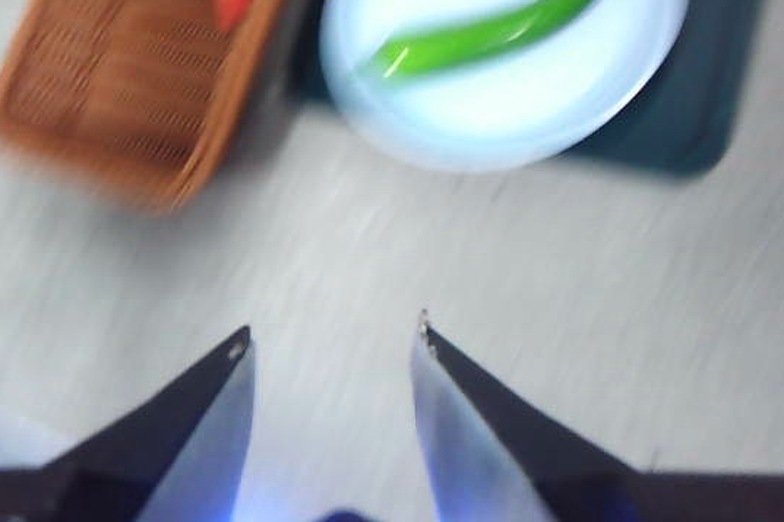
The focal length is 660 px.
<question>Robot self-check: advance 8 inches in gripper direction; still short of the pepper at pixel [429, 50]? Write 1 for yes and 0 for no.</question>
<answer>1</answer>
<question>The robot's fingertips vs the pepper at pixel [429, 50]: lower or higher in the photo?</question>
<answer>lower</answer>
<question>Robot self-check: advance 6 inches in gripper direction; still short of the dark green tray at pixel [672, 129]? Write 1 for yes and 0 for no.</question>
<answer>1</answer>
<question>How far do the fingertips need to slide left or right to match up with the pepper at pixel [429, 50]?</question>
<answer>2.2 inches right</answer>
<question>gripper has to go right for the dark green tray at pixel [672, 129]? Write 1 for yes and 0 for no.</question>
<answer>1</answer>
